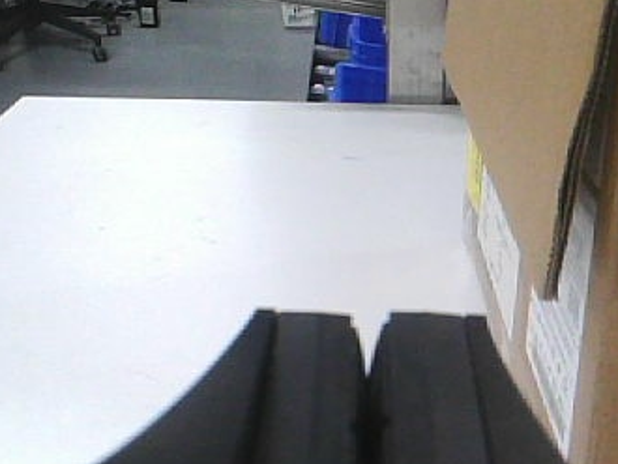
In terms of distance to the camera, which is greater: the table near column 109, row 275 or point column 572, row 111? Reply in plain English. The table near column 109, row 275 is further away.
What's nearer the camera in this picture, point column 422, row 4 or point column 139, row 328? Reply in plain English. I'd say point column 139, row 328.
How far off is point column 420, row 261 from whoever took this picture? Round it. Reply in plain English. It's about 52 centimetres away.
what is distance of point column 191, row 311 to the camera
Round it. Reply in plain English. Somewhere near 48 centimetres.
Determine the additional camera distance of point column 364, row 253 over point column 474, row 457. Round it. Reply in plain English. By about 45 centimetres.
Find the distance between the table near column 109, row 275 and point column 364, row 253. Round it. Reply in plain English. About 14 centimetres apart.
